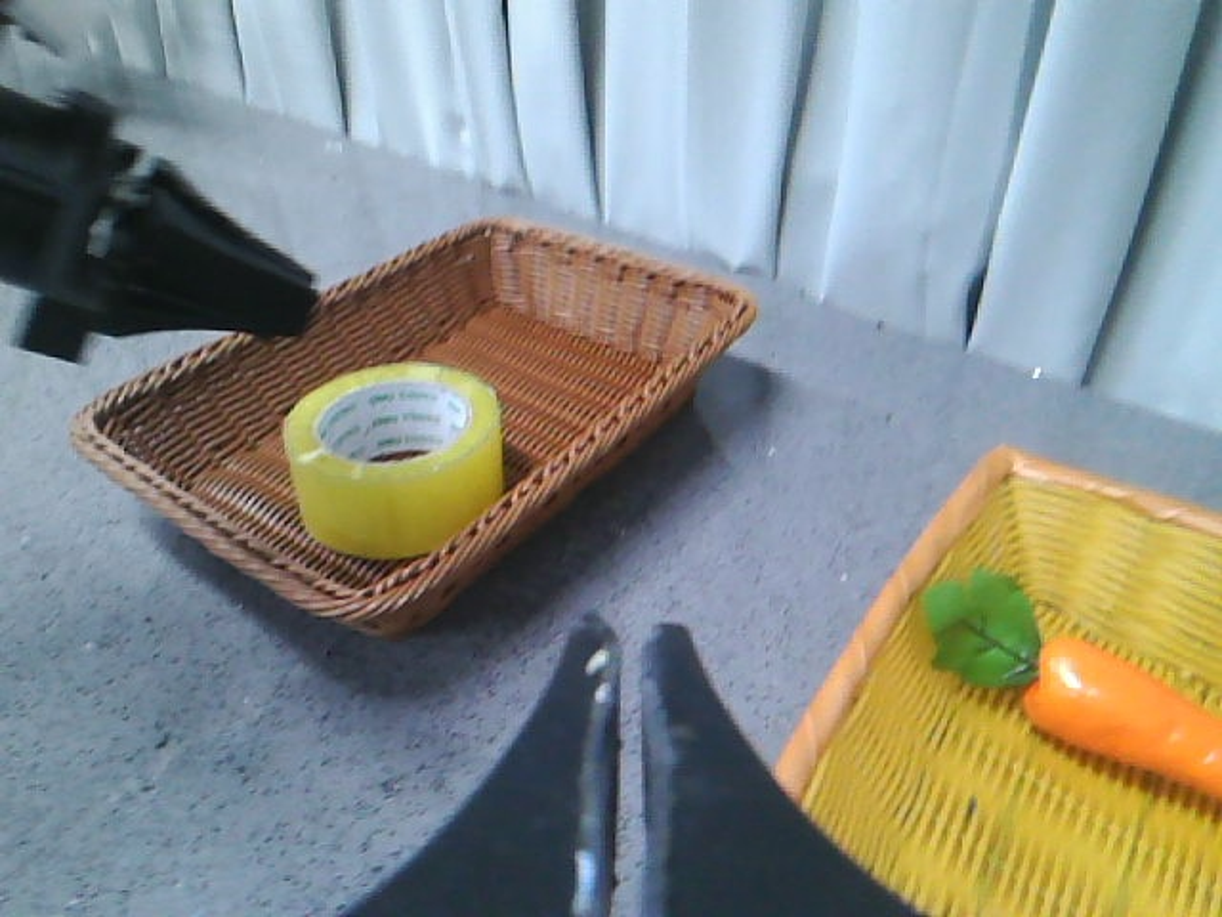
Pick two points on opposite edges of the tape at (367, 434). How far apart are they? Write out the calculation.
Physical size ≈ 10.4 cm
Edges: (292, 478), (501, 443)
Apparent size = √((501 − 292)² + (478 − 443)²) = 212 px
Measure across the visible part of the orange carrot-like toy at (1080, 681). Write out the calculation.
Physical size ≈ 4.0 cm
Edges: (1050, 733), (1101, 648)
Apparent size = √((1101 − 1050)² + (733 − 648)²) = 99 px
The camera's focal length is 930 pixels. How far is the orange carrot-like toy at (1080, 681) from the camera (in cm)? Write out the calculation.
Depth = focal length × physical size / apparent size = 930 × 4.0 / 99 = 37.6 cm
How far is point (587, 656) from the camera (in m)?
0.102
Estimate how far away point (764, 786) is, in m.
0.078
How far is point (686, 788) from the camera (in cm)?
7.7
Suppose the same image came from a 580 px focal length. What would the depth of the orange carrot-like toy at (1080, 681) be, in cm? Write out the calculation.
Depth = focal length × physical size / apparent size = 580 × 4.0 / 99 = 23.4 cm
